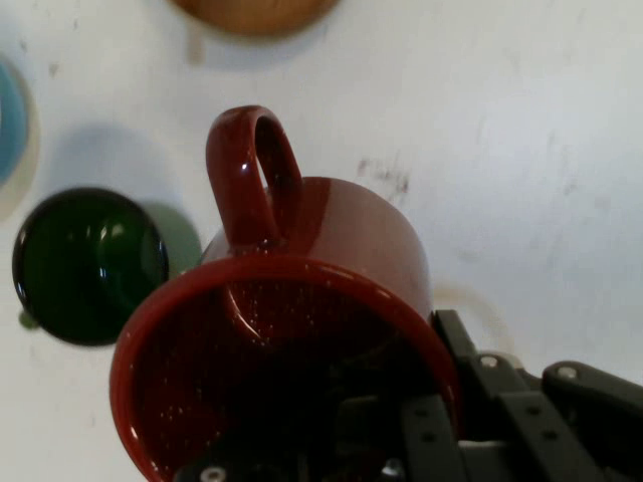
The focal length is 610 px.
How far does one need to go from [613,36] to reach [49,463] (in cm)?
46.8

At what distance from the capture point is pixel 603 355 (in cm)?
37.6

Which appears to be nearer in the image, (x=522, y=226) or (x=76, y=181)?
(x=522, y=226)

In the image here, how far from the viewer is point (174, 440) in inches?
6.51

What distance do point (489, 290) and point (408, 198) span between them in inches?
3.05

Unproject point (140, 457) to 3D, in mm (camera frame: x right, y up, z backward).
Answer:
(-46, -55, -154)

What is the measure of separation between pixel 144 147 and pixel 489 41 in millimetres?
235

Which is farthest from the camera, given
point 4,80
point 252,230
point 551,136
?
point 4,80

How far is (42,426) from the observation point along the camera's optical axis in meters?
0.43

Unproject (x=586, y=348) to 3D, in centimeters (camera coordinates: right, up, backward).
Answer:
(16.2, -6.7, -37.7)

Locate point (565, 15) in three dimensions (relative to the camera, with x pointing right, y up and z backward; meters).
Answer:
(0.147, 0.136, -0.371)

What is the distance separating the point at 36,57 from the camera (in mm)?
423

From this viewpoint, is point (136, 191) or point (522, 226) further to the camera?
point (136, 191)

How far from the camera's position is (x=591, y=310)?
0.38 m

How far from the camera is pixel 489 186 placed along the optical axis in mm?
381

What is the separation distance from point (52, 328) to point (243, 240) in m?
0.26

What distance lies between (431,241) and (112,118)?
0.757 ft

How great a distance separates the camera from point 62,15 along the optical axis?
16.50 inches

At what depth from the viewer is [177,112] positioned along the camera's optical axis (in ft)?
1.34

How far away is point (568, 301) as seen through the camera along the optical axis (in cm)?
37.8

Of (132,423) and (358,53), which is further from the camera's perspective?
(358,53)

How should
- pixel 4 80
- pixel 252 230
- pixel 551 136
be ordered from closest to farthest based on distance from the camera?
pixel 252 230, pixel 551 136, pixel 4 80

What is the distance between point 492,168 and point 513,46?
0.246ft
